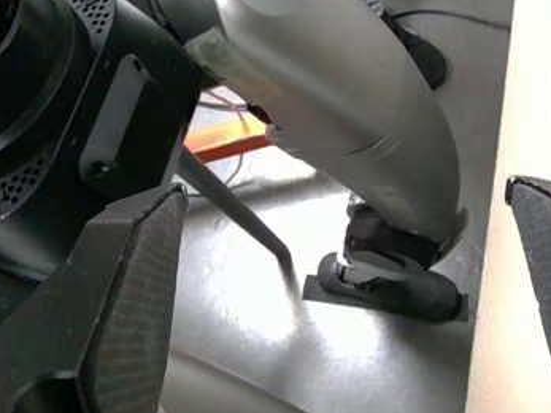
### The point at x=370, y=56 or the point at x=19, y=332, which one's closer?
point at x=19, y=332

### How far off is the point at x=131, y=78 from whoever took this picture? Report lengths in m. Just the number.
0.246

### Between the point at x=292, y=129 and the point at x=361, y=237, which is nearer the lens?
point at x=292, y=129

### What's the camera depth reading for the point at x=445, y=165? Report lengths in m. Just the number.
0.507

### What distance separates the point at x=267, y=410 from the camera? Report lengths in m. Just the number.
0.322

